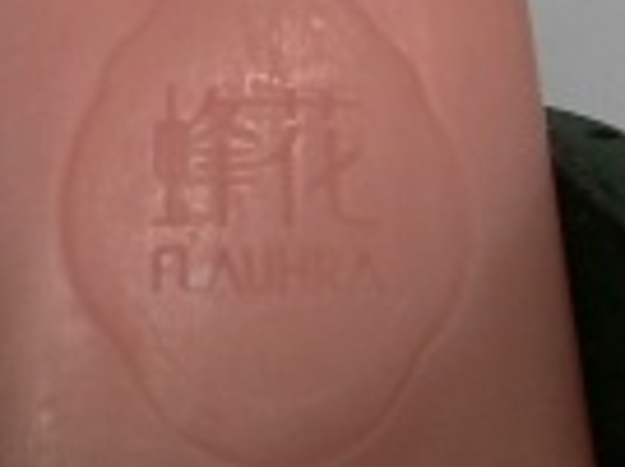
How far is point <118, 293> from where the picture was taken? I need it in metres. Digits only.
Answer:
0.071
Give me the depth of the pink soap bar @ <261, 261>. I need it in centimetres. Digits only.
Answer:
7.2
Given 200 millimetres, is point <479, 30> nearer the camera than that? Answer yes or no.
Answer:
yes
